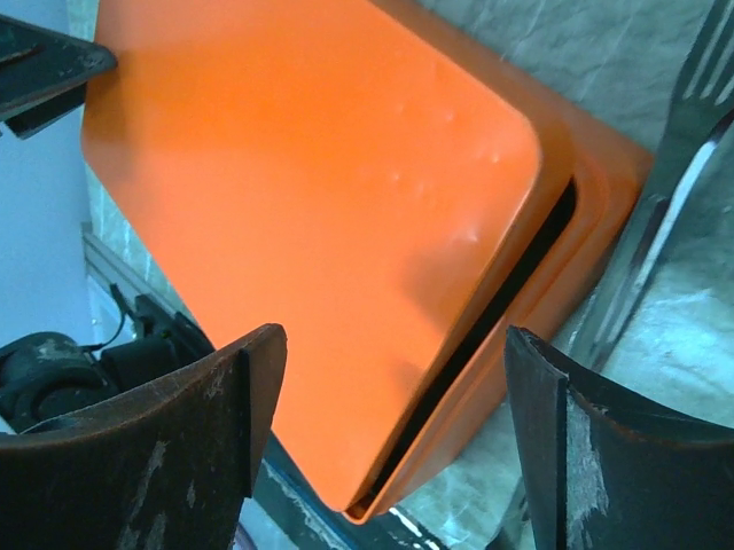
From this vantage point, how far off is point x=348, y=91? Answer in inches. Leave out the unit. 6.5
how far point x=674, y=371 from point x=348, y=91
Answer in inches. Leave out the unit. 6.0
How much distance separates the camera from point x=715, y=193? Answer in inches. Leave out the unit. 6.0
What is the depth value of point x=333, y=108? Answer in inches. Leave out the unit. 6.8
